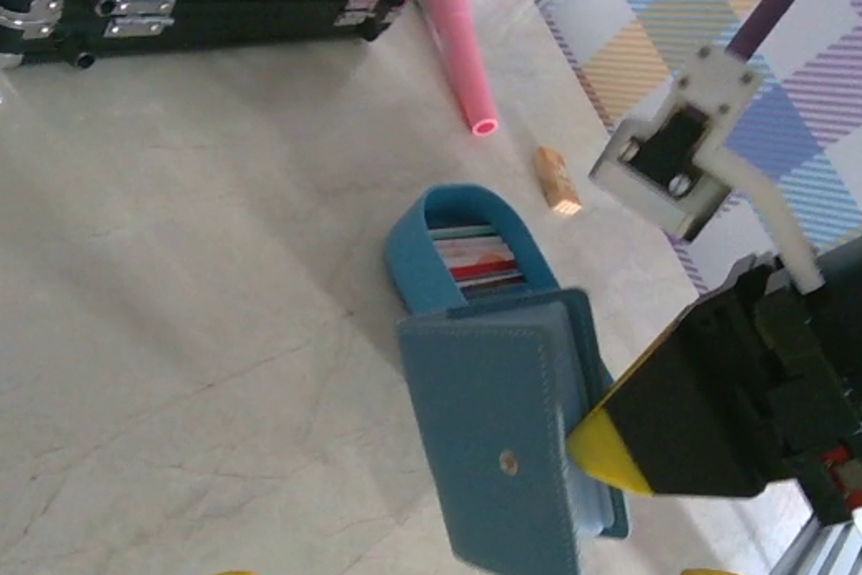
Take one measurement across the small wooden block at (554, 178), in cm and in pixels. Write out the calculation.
True span ~ 6.7 cm
Edge pixels: (542, 146), (569, 214)
Span in the image = sqrt((569 - 542)**2 + (214 - 146)**2) = 73 px
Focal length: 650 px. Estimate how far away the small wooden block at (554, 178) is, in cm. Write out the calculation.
Distance from the camera = focal length * true span / span in the image = 650 * 6.7 / 73 = 59.7 cm
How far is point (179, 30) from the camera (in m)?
0.33
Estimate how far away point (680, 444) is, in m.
0.21
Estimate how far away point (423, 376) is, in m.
0.24
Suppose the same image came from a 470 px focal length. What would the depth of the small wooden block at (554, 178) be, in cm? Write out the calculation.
Distance from the camera = focal length * true span / span in the image = 470 * 6.7 / 73 = 43.1 cm
